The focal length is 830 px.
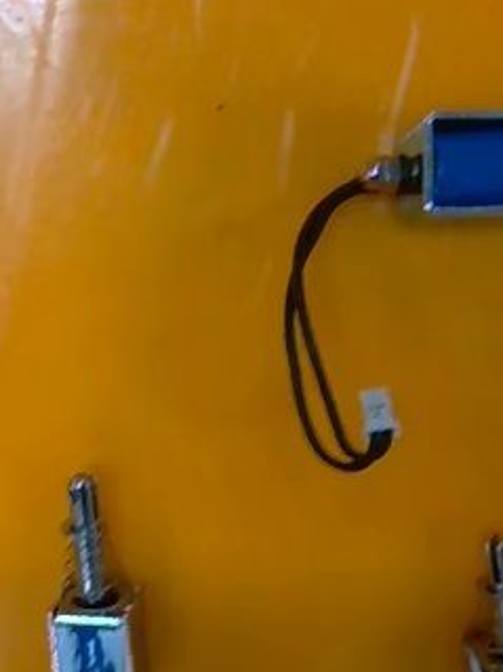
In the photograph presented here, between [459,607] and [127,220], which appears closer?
[127,220]

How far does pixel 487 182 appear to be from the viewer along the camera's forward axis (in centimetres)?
13.3

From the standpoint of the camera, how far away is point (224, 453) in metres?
0.153

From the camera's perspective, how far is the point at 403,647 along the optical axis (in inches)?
6.51

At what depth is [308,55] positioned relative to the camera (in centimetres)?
14.1

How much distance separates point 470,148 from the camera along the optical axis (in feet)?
0.439

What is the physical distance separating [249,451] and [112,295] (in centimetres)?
3.8

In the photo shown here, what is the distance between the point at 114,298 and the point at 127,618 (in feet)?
0.188

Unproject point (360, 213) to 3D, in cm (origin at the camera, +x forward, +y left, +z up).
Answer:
(14.7, -1.8, 2.0)

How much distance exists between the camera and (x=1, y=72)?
0.135 meters

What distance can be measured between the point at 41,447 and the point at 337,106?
0.257ft

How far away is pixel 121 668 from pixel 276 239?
81 millimetres

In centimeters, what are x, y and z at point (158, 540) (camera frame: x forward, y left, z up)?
(15.5, 1.8, -3.9)

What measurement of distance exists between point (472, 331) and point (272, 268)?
37mm

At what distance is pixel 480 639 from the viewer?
161 mm

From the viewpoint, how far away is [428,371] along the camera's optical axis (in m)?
0.154

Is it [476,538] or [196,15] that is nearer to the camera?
[196,15]

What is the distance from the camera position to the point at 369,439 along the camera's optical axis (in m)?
0.153

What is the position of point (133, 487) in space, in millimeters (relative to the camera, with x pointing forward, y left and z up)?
(152, 22, -28)
